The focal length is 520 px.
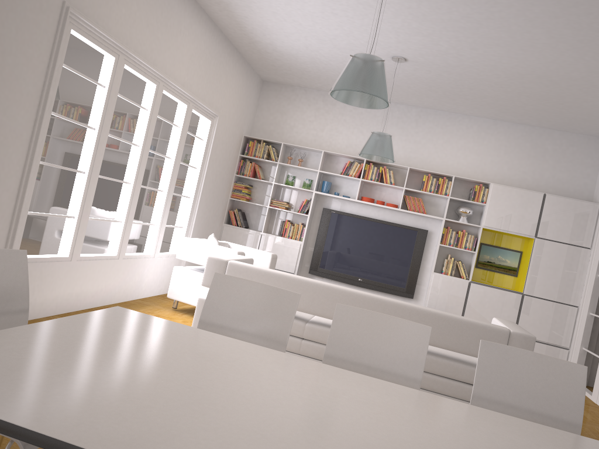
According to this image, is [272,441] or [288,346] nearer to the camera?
[272,441]

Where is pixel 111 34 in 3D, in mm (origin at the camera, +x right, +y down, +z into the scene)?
(-1650, -1575, 4550)

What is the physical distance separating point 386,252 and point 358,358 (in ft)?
18.3

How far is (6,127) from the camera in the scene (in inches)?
143

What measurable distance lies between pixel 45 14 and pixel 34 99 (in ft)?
2.02

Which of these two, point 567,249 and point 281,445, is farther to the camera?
point 567,249

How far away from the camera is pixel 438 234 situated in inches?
313

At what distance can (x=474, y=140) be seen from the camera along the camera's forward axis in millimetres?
8019

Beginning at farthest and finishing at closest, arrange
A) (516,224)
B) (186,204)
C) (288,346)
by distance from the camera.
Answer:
(516,224) > (186,204) > (288,346)

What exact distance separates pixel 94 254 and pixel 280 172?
12.8 ft

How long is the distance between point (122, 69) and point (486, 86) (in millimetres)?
4404

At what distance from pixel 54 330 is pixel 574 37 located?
4.93 m

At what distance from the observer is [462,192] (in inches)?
312

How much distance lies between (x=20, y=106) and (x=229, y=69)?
3851 millimetres

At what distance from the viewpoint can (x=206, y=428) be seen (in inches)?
50.8

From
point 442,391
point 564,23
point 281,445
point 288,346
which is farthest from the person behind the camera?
point 564,23

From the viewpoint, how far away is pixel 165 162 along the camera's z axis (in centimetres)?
611

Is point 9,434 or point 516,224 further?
point 516,224

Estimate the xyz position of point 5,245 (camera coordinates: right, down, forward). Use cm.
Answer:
(-219, 24, 387)

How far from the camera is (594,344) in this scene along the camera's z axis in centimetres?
695

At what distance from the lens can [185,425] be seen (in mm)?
1279

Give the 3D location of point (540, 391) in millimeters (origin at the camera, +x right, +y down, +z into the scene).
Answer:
(1099, 813, 2362)

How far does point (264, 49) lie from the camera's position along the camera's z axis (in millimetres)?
7112
